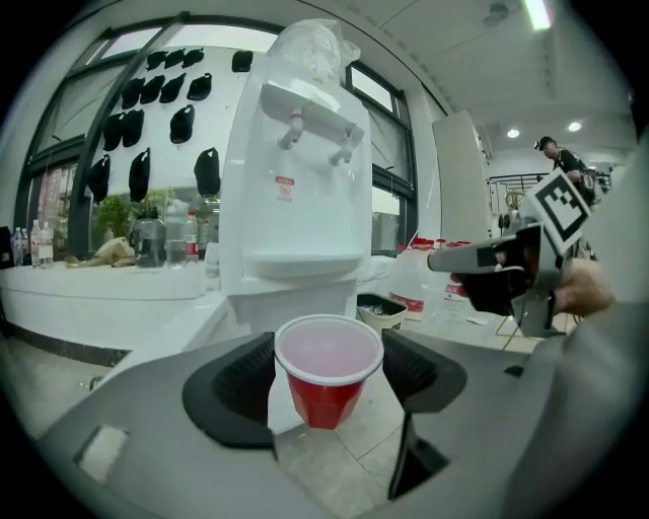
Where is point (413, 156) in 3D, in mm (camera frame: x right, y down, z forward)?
(950, -1128, 1376)

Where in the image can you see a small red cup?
(328, 375)

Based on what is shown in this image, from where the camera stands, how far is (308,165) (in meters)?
0.27

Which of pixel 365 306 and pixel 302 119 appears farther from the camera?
pixel 365 306

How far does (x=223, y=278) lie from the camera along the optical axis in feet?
0.59

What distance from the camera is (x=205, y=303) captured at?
0.16 meters

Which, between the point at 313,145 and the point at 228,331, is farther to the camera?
the point at 313,145

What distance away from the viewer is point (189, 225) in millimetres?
513

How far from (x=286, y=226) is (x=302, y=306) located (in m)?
0.17

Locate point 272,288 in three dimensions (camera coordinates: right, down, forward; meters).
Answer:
(-0.081, 0.044, 0.217)

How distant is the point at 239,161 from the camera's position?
17.4cm

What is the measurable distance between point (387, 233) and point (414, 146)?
109.3 centimetres

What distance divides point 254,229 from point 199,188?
72.2cm

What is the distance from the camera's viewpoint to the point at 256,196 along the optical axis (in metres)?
0.22

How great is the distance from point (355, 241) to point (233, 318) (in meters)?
0.28

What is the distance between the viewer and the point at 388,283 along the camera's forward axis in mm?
737

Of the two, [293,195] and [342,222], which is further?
[342,222]

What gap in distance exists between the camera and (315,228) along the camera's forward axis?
0.29 meters
